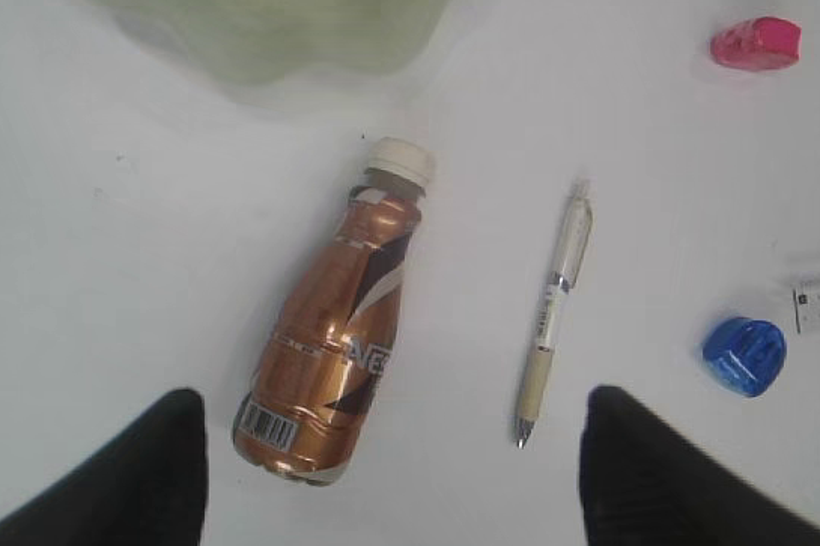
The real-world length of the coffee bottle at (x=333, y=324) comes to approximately 0.163m.
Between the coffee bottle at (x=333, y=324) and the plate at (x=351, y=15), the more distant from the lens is the plate.
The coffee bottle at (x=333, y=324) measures 0.054m across.
